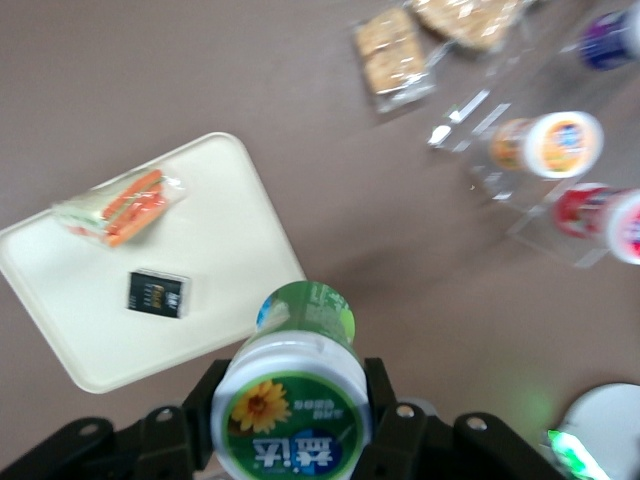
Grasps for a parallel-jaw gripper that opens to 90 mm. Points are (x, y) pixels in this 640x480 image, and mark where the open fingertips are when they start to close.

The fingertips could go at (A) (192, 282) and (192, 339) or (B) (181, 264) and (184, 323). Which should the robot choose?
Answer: B

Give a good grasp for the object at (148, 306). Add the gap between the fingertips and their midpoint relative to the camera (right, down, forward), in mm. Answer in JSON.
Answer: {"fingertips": [[179, 266], [179, 320]], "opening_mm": 80, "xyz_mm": [-199, 74, 528]}

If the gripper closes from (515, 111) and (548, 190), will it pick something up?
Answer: Yes

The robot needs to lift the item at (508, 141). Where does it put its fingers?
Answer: [[538, 188], [548, 102]]

